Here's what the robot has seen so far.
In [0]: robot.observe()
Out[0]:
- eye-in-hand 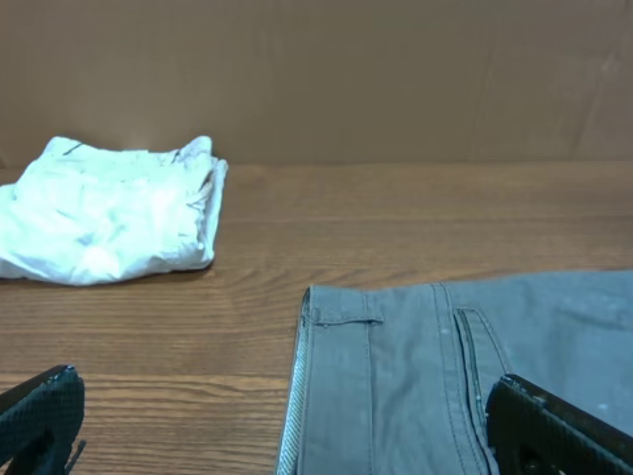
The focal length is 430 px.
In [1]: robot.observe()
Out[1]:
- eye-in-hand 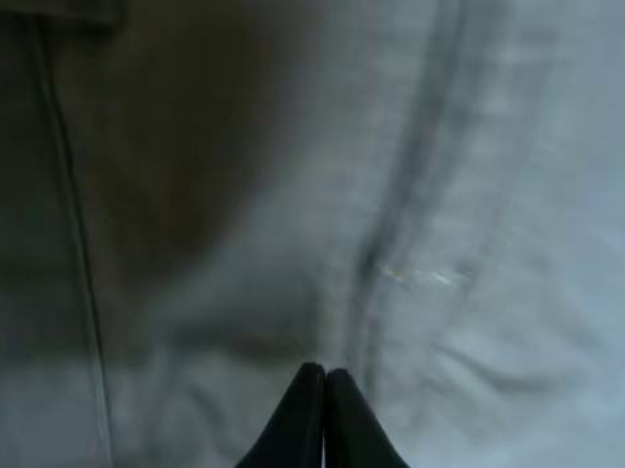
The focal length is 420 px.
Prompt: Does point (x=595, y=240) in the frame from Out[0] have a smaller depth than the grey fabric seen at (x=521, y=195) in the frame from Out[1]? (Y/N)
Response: N.

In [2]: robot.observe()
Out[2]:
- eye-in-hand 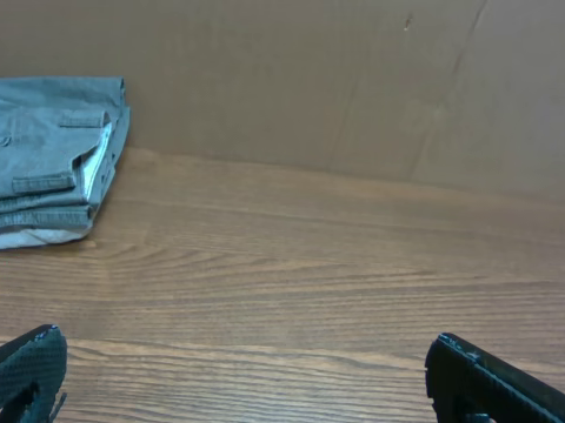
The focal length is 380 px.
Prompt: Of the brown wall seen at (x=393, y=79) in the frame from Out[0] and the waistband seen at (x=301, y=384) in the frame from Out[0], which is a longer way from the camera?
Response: The brown wall.

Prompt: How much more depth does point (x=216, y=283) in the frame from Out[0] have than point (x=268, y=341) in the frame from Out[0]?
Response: 5.7 cm.

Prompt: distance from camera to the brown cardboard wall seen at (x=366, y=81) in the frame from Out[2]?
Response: 57.3 cm.

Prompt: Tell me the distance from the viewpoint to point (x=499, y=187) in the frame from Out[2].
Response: 71.5 cm.

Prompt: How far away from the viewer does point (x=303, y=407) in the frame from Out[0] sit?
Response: 26.1 cm.

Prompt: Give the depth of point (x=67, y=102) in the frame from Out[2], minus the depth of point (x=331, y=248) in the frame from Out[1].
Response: 36.1 cm.

